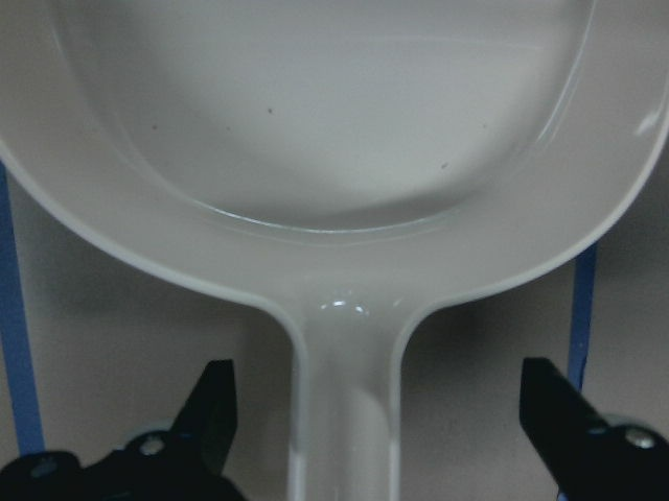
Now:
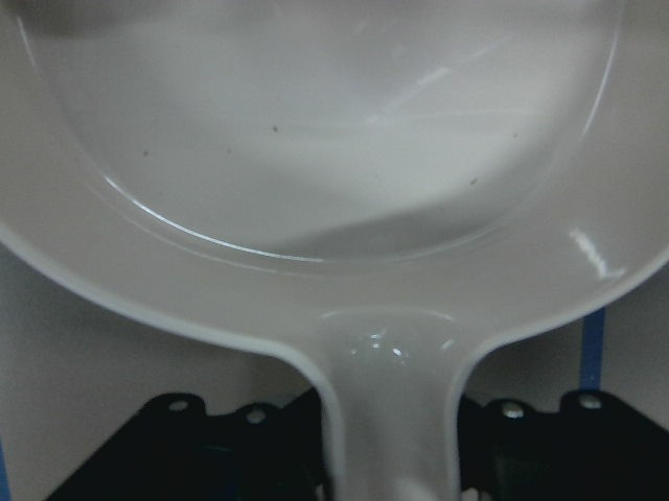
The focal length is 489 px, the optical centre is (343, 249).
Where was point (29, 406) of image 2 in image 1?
[64, 360]
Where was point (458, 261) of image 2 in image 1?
[461, 230]
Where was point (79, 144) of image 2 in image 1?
[114, 117]
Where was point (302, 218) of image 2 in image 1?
[317, 189]
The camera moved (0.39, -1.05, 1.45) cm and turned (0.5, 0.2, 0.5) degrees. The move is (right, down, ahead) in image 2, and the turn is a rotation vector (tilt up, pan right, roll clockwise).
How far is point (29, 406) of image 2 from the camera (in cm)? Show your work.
Same point in image 1: (64, 360)
Lens distortion: small
Without the rotation = (64, 360) rotated by (-0.5, -0.2, -0.5) degrees = (62, 367)
Parallax in y = 367 - 406 = -39 px
Pixels from centre = 367 - 249 = 118 px
Depth = (focal length * move down - pixels from centre * move ahead) / parallax = (489 * (-1.05) - 118 * 1.45) / (-39) = (-513.45 - 171.1) / (-39) = -684.55 / (-39) = 17.6 cm
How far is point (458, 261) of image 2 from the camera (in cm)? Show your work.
Same point in image 1: (461, 230)
Lens distortion: small
Without the rotation = (461, 230) rotated by (-0.5, -0.2, -0.5) degrees = (459, 233)
Parallax in y = 233 - 261 = -28 px
Pixels from centre = 233 - 249 = -16 px
Depth = (focal length * move down - pixels from centre * move ahead) / parallax = (489 * (-1.05) - (-16) * 1.45) / (-28) = (-513.45 - (-23.2)) / (-28) = -490.25 / (-28) = 17.5 cm
